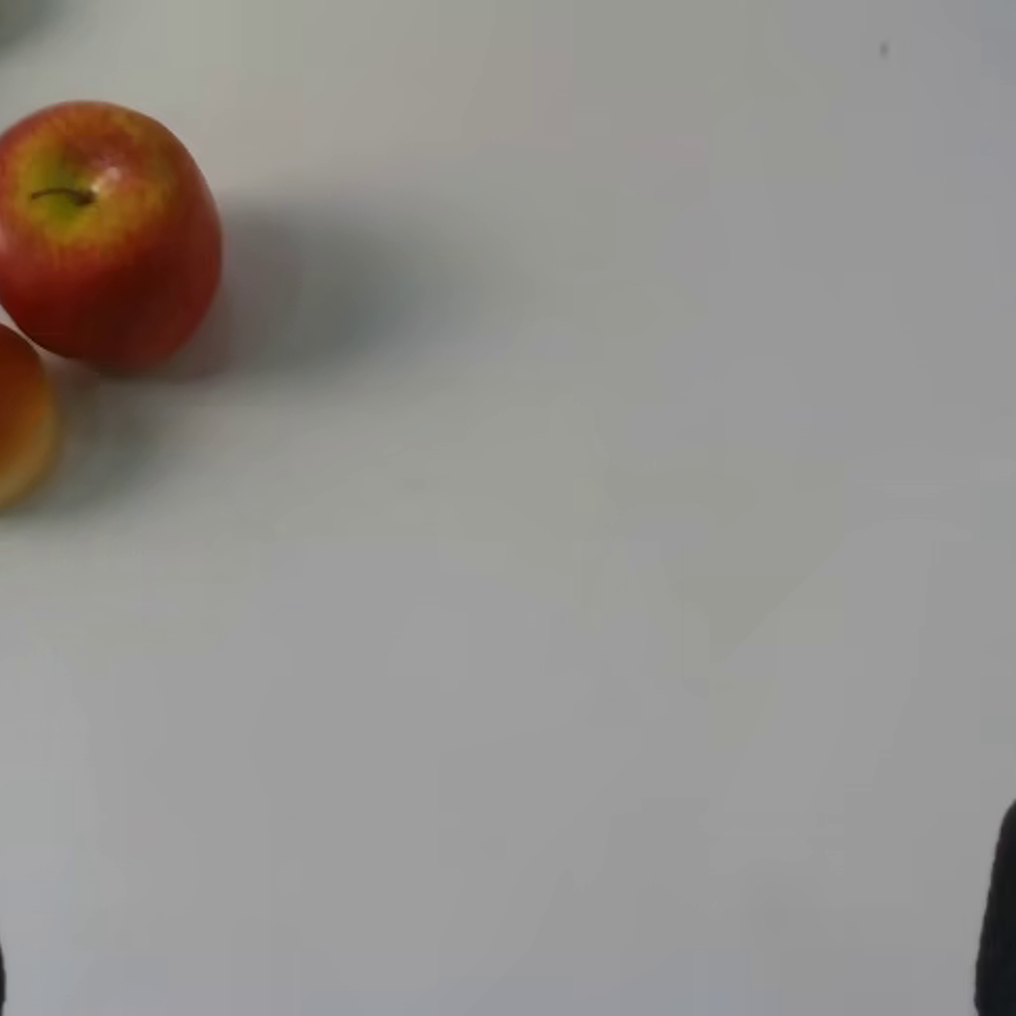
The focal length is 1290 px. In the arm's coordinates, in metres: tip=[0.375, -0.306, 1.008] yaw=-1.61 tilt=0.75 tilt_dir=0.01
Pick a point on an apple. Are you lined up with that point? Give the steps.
Apple: at (94, 229)
Going straight down, the gripper lands at: (463, 942)
Offset right in the picture ≈ -0.112 m
Offset up in the picture ≈ 0.207 m
Picture right, in the arm's axes = (cos(yaw), sin(yaw)) = (cos(-1.61), sin(-1.61)) = (-0.039, -0.999)
Picture up, in the arm's axes = (-sin(yaw), cos(yaw)) = (0.999, -0.039)
Move = offset right × picture right + offset up × picture up = -0.112 × (-0.039, -0.999) + 0.207 × (0.999, -0.039) = (0.211, 0.104) m
Goal = tip + move = (0.375, -0.306) + (0.211, 0.104) = (0.586, -0.202) m
Length of the move = √(0.211² + 0.104²) = 0.235 m
Lined up (within 0.02 m)? 0.235 ≥ 0.02, so no
